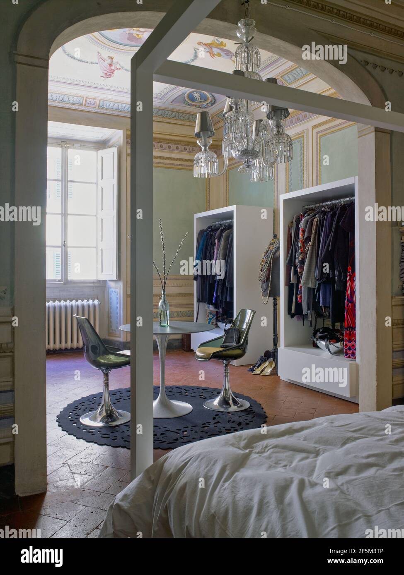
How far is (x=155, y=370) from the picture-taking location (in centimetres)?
528

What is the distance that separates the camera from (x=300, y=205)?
505cm

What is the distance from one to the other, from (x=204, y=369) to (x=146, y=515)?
406 cm

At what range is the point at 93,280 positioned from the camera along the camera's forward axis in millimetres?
6805

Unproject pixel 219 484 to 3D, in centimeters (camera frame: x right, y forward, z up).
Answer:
(5, 126, -58)

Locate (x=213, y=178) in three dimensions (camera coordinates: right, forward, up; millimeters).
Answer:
(191, 7027, 1801)

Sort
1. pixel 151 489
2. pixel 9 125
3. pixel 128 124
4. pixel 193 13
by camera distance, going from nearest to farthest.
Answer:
pixel 193 13, pixel 151 489, pixel 9 125, pixel 128 124

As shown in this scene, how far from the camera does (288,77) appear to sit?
516 centimetres

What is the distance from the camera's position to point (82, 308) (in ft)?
21.4

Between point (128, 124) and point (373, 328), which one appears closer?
point (373, 328)

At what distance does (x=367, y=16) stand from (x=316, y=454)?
3468mm

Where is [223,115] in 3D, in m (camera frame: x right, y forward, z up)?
(0.17, 3.31, 1.34)

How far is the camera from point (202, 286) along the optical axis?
6.40 meters

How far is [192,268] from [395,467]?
19.3 feet

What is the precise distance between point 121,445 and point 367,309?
2.17 metres

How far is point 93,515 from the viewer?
2.14m

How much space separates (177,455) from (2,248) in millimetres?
1482

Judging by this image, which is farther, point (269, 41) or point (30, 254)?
point (269, 41)

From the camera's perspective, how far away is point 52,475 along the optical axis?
8.45 feet

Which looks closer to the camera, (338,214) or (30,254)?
(30,254)

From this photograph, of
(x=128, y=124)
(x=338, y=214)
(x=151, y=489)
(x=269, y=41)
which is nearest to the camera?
(x=151, y=489)

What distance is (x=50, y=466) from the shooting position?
2691mm

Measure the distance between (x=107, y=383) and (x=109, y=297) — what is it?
343 cm
